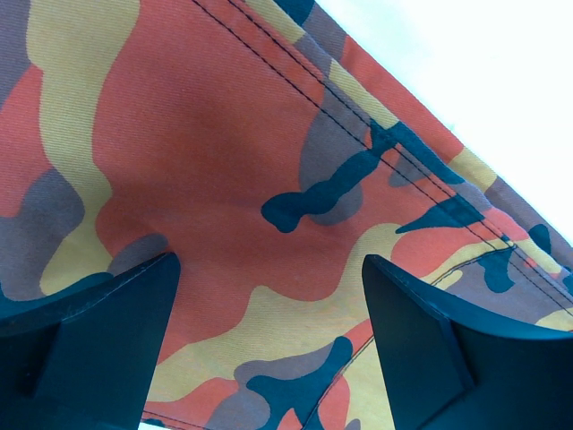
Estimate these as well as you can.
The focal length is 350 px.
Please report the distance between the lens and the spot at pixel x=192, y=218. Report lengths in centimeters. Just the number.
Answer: 14.1
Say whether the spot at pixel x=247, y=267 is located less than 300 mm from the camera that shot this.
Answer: Yes.
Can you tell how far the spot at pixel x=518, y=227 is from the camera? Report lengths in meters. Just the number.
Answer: 0.175
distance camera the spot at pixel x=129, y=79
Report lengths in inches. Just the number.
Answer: 4.5
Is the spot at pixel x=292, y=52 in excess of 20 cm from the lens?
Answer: No.
